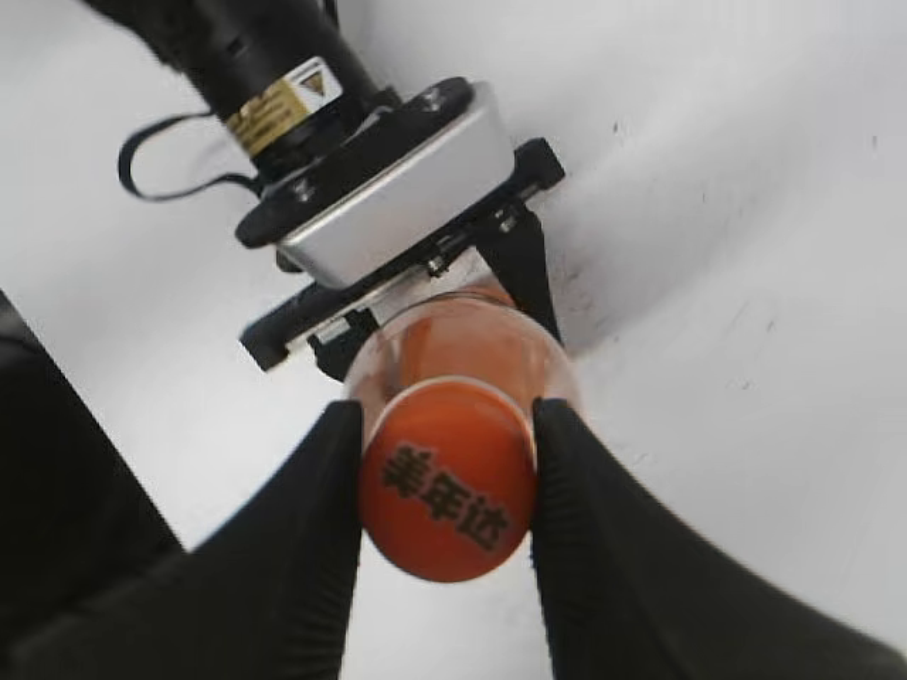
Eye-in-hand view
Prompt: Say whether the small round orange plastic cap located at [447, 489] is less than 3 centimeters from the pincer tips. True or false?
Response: True

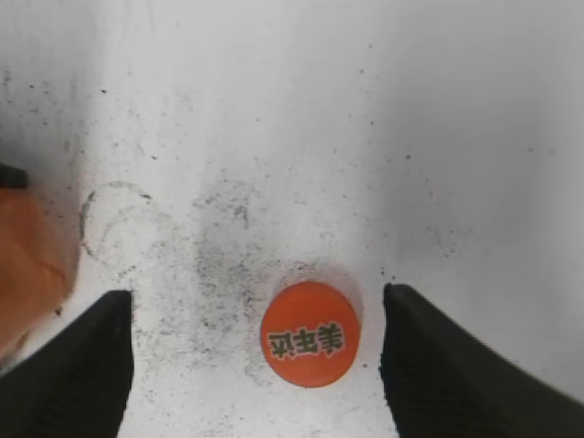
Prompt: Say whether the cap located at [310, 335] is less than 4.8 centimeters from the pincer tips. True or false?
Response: True

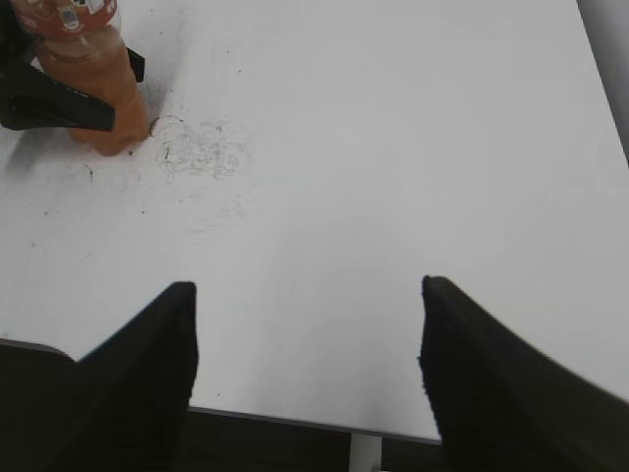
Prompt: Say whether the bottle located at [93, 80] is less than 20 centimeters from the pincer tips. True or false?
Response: False

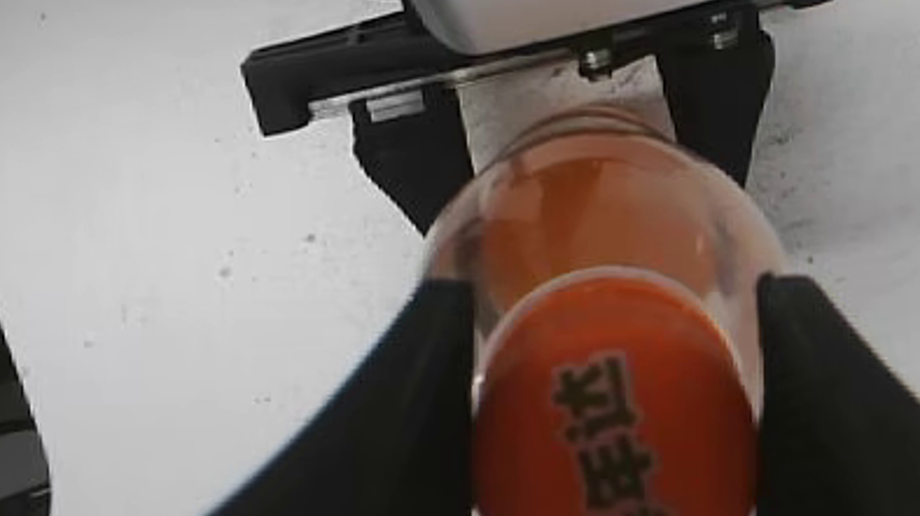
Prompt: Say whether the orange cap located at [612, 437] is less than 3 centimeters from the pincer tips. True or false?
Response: True

